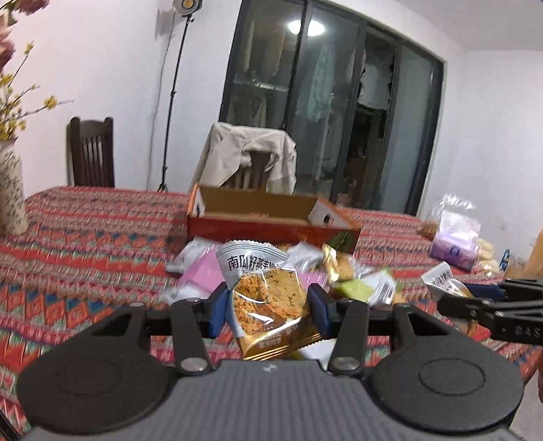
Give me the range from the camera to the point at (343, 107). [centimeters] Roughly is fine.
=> 240cm.
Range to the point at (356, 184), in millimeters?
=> 3099mm.
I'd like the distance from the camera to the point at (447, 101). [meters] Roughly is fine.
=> 2.26m.
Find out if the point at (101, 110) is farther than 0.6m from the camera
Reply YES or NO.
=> YES.
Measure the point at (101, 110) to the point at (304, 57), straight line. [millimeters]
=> 1784mm.
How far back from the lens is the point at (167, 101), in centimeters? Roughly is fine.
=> 164cm.
